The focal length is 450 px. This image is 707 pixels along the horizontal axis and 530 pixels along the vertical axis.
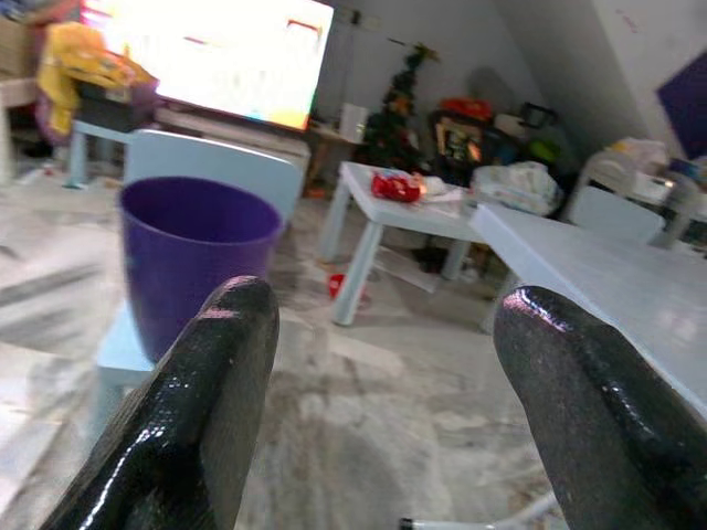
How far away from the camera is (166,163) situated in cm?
95.1

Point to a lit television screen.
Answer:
[211,55]

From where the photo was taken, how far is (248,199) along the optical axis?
89.1 cm

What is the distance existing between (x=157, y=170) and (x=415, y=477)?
37.19 inches

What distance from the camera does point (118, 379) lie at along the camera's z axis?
2.678 feet

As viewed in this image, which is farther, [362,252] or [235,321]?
[362,252]

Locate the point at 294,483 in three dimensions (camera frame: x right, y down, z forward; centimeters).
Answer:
(-14.3, 49.3, 101.3)

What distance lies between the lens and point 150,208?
2.761 ft

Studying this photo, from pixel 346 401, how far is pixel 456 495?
37.5 centimetres

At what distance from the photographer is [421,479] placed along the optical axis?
3.673ft

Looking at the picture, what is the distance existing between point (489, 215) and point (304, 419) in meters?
0.76

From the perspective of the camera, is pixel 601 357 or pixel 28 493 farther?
pixel 28 493

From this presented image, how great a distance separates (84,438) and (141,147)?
647mm

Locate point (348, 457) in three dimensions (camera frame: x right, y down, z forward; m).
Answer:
(-0.023, 0.479, 1.115)

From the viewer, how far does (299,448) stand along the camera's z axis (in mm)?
1098

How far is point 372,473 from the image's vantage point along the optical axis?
109.6 centimetres

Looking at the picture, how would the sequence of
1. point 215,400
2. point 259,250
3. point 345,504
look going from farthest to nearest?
point 345,504 > point 259,250 > point 215,400

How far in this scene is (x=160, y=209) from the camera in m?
0.86
